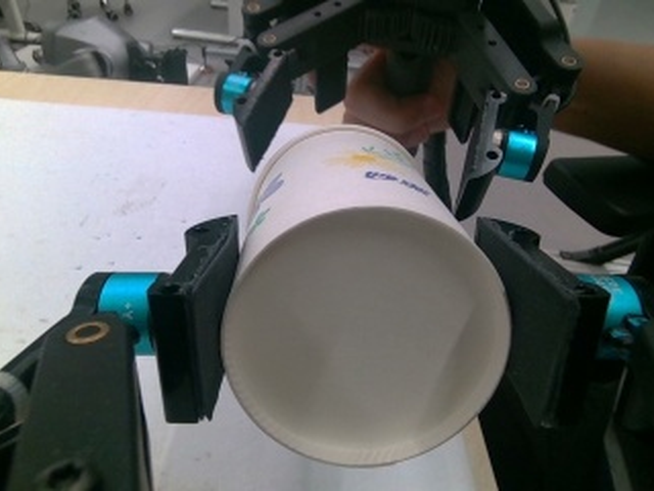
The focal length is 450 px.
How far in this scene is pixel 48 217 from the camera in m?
0.305

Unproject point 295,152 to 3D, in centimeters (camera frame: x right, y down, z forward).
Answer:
(-1.0, -2.9, 13.7)

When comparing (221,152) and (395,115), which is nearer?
(395,115)

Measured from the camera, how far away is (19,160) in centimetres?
35.5

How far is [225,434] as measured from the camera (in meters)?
0.205

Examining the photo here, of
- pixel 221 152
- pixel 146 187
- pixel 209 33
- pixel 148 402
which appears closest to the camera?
pixel 148 402

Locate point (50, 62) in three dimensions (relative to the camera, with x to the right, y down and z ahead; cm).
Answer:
(-109.2, -72.1, 171.0)

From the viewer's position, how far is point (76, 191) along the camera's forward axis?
33.1cm

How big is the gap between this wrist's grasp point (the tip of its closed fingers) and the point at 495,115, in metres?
0.085

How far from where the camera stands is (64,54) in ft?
5.438

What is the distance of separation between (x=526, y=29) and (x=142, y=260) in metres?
0.243

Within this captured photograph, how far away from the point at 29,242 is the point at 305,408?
279 mm

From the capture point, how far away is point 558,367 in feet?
0.249

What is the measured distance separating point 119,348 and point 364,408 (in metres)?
0.046

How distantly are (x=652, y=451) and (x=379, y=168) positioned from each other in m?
0.069

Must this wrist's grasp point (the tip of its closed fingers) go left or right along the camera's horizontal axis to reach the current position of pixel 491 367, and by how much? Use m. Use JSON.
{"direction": "right", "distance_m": 0.024}

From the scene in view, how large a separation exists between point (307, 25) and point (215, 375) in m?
0.138

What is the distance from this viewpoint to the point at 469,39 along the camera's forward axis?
0.170 m

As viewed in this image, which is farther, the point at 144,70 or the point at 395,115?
the point at 144,70

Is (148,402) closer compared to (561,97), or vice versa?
(561,97)

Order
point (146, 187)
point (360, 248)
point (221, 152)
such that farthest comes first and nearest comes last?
point (221, 152) > point (146, 187) > point (360, 248)

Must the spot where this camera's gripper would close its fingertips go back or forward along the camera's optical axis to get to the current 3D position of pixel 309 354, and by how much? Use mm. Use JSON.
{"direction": "back", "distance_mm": 32}

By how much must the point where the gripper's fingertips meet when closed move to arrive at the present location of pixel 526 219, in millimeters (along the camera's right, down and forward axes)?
(590, -84, 1227)

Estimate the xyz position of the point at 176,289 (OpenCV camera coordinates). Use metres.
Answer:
(-0.025, 0.007, 0.074)

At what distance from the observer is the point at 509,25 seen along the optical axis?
0.174m

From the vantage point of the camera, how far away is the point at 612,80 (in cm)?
28.0

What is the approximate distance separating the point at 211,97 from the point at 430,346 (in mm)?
488
